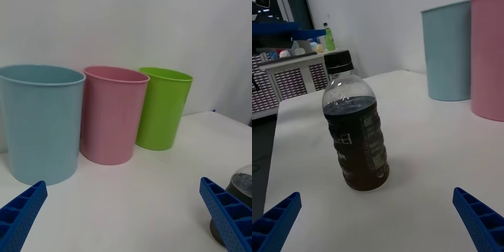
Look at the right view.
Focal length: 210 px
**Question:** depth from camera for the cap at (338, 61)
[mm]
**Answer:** 229 millimeters

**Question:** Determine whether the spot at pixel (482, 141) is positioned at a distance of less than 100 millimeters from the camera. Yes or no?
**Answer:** no

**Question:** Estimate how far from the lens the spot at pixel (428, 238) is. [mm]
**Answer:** 204 millimeters

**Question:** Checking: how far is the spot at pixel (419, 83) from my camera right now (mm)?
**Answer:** 765 millimeters

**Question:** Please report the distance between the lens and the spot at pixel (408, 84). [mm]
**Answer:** 777 millimeters

